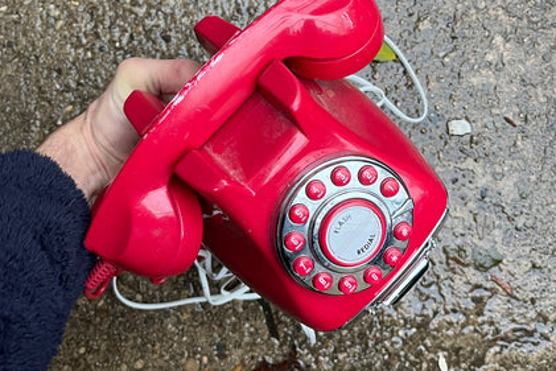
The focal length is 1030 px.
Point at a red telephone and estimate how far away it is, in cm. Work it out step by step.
Location: (276, 165)
Edges: (89, 295), (382, 41)
Apparent size = √((382 − 89)² + (295 − 41)²) = 388 px
Actual size ≈ 21.1 cm
Distance from the camera = focal length × actual size / apparent size = 1030 × 21.1 / 388 = 56.0 cm
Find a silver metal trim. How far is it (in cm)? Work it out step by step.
Location: (326, 206)
Edges: (287, 271), (392, 170)
Apparent size = √((392 − 287)² + (271 − 170)²) = 146 px
Actual size ≈ 7.9 cm
Distance from the camera = focal length × actual size / apparent size = 1030 × 7.9 / 146 = 55.7 cm
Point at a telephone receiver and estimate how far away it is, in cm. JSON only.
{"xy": [206, 102], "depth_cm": 54.7}
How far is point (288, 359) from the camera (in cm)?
71.9
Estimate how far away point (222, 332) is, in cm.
72.3
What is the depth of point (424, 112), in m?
0.704
